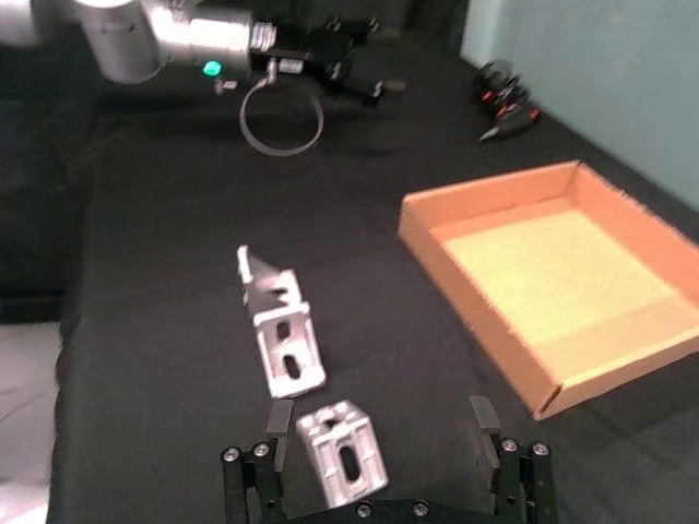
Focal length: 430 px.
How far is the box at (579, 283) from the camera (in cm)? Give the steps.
True size ≈ 20.5 cm
Edge pixels: (500, 175), (645, 372)
Size in the image = √((645 − 500)² + (372 − 175)²) = 245 px
Distance = focal length × true size ÷ size in the image = 430 × 20.5 ÷ 245 = 36.0 cm
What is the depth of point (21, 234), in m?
1.037
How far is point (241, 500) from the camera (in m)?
0.121
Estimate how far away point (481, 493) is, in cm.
24.0
